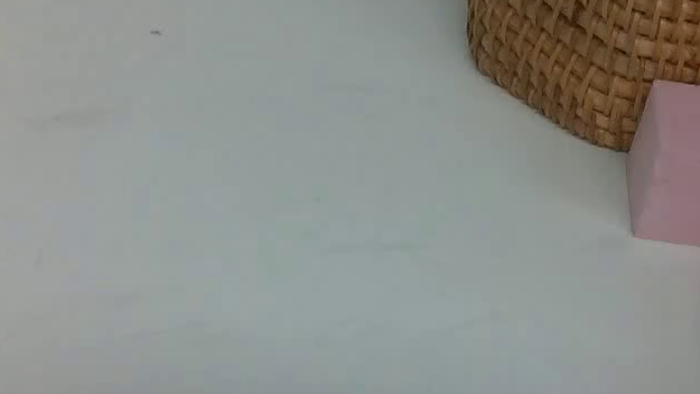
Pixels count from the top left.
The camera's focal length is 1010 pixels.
Query: Would you say the surface at <40, 262> lies more than 30 inches from where the camera is?
Result: no
Query: The surface at <660, 83> to the surface at <467, 138>, how far (inches)?
Result: 2.5 inches
Query: What distance separates the surface at <444, 241> from the camera (inches)?
Result: 11.5 inches
Query: does the surface at <28, 106> exceed 20 inches in distance from the camera
Result: no
